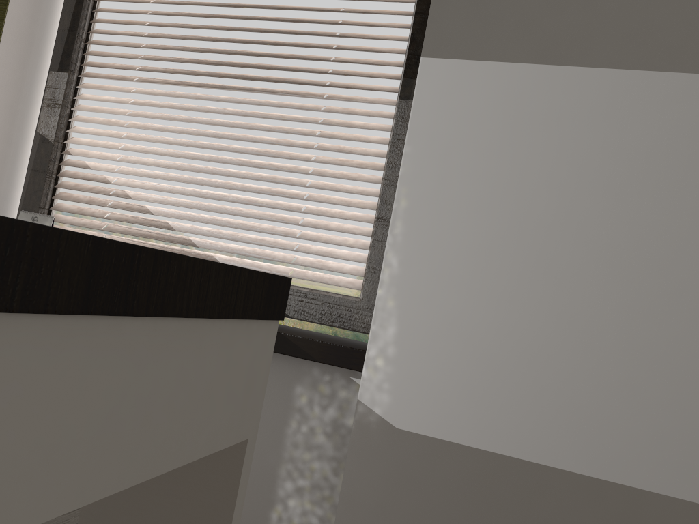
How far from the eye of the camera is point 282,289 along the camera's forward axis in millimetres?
723

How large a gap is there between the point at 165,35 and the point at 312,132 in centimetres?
58

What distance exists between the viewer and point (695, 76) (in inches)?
44.0

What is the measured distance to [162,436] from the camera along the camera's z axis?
20.8 inches

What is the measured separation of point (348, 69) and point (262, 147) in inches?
99.7

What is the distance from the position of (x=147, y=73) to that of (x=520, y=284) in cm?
1003

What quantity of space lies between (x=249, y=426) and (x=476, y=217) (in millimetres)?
676

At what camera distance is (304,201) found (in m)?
11.7

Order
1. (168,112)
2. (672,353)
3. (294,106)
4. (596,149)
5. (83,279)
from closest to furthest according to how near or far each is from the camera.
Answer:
1. (83,279)
2. (672,353)
3. (596,149)
4. (294,106)
5. (168,112)

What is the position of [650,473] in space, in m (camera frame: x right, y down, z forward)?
(0.53, 0.38, 1.07)

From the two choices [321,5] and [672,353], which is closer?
[672,353]

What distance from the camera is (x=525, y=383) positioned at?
114 centimetres

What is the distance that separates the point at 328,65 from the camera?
38.9ft

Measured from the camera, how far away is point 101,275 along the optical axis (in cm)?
41

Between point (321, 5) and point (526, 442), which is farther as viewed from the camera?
point (321, 5)

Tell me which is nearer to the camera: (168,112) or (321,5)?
(168,112)

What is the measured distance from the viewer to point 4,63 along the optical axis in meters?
1.75

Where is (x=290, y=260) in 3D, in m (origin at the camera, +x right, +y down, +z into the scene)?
(-0.16, 0.00, 1.62)

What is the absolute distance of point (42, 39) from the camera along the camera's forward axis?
6.13 feet

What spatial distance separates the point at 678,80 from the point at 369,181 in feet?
2.40

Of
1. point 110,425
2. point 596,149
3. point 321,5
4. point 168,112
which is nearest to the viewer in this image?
point 110,425

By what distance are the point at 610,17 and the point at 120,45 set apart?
1390mm

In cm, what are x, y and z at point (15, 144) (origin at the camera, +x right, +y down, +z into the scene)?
(-101, -36, 184)
